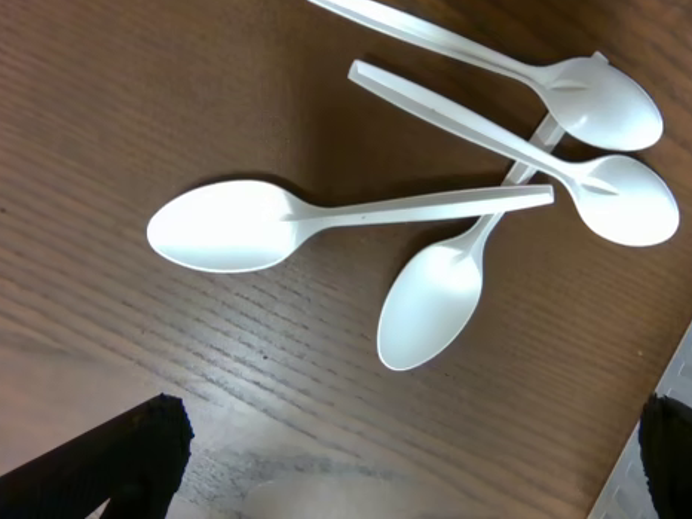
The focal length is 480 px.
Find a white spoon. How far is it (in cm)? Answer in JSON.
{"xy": [232, 226], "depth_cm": 19.7}
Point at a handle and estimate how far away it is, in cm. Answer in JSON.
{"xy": [462, 204], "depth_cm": 20.6}
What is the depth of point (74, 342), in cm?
20.4
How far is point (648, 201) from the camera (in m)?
0.22
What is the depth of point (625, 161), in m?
0.22
